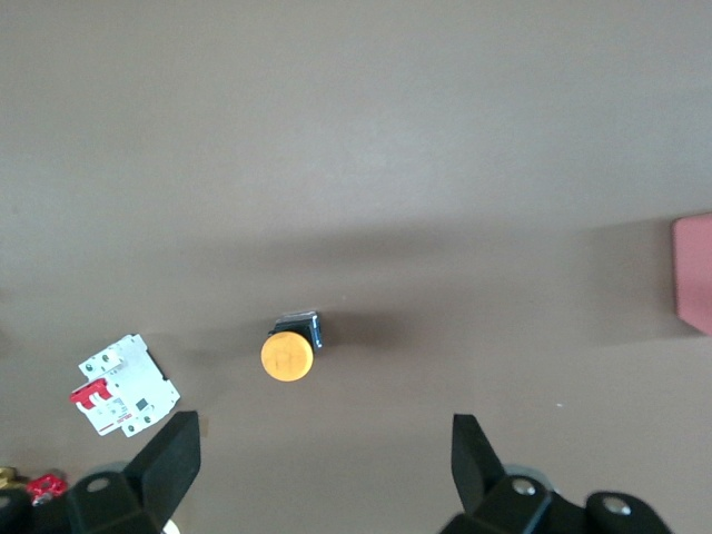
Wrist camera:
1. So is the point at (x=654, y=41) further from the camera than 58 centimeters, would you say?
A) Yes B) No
B
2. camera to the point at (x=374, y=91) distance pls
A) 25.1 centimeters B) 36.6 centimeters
B
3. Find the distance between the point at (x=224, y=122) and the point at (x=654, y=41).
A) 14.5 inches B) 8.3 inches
A
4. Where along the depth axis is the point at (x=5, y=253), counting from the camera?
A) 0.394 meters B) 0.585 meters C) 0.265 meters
A
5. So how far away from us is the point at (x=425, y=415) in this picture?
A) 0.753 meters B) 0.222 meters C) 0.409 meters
C
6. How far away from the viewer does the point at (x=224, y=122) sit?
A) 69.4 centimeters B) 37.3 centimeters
B
